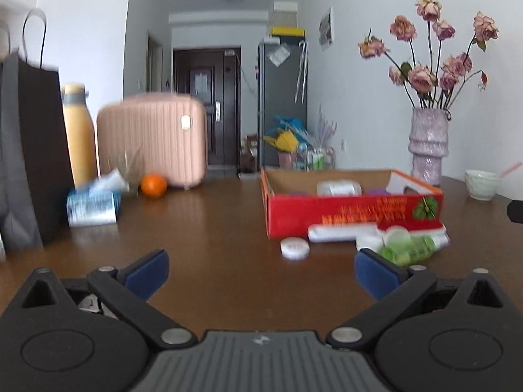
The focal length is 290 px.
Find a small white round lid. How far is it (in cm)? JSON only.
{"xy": [295, 249], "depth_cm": 40.4}
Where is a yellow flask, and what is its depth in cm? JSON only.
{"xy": [77, 133], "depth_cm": 69.6}
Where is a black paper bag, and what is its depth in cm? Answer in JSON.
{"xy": [18, 152], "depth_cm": 32.5}
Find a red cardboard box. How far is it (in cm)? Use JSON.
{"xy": [354, 215], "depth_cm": 45.2}
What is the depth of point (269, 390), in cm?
4.3
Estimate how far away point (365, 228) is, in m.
0.440
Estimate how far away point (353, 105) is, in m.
1.956
